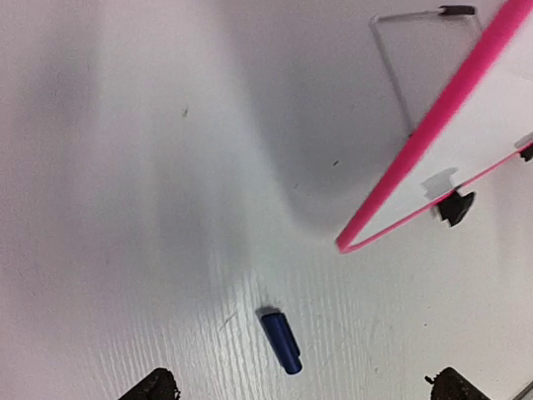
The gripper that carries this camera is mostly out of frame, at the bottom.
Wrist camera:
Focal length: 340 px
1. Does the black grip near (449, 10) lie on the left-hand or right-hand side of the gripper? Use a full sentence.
Relative to the end effector, the black grip near (449, 10) falls on the right.
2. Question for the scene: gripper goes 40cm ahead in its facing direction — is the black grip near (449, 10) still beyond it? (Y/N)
N
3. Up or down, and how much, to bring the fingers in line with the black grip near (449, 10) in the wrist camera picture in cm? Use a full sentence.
In the end effector frame, the vertical misalignment between the approach axis and the black grip near (449, 10) is 15.4cm up.
